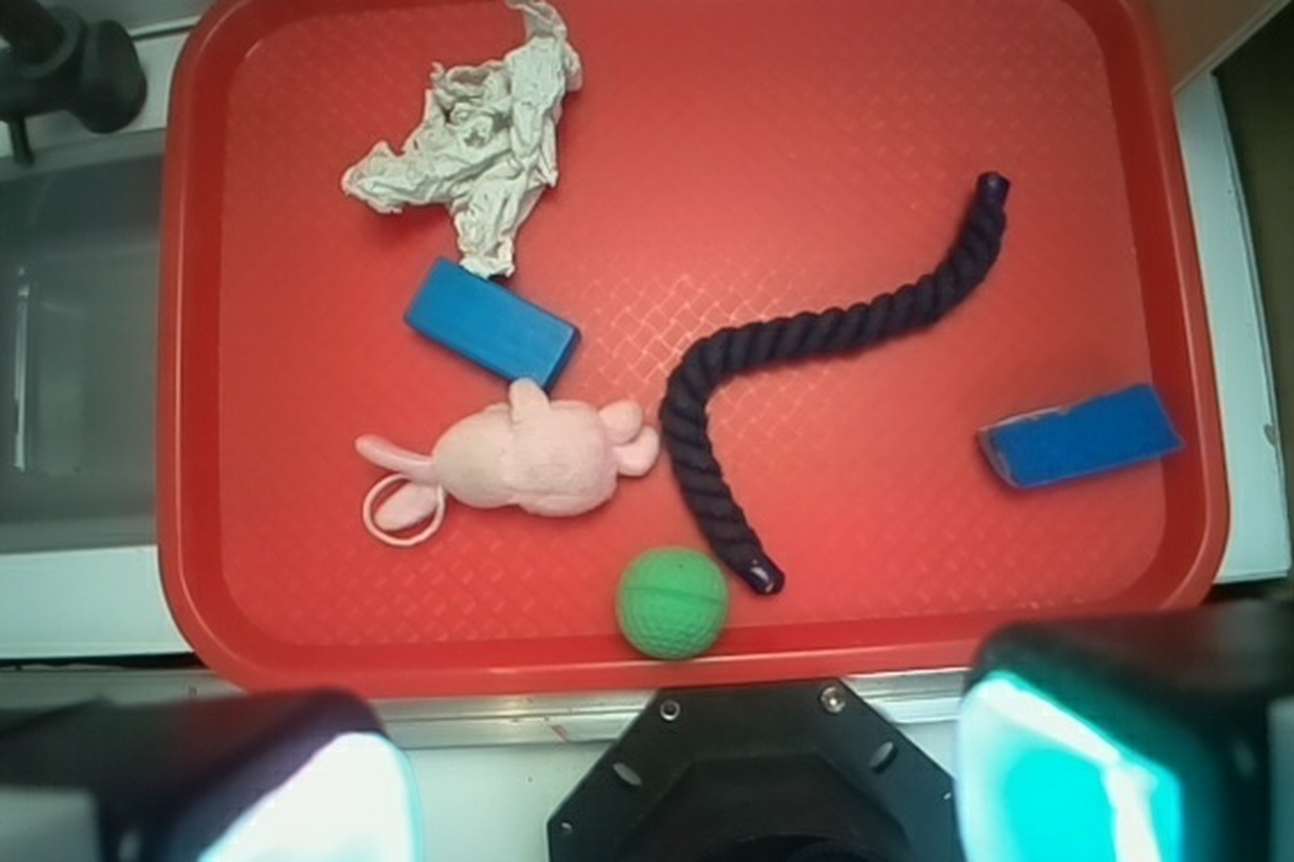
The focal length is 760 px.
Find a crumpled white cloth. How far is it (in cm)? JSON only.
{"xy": [469, 126], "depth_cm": 27.2}
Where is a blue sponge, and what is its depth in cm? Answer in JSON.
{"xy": [1082, 437], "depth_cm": 26.8}
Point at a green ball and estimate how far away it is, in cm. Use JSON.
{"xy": [673, 602], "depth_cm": 24.8}
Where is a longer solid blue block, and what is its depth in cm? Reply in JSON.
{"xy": [488, 321], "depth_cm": 27.3}
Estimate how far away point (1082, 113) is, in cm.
29.6
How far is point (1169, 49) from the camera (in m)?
0.279
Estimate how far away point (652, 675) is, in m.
0.259
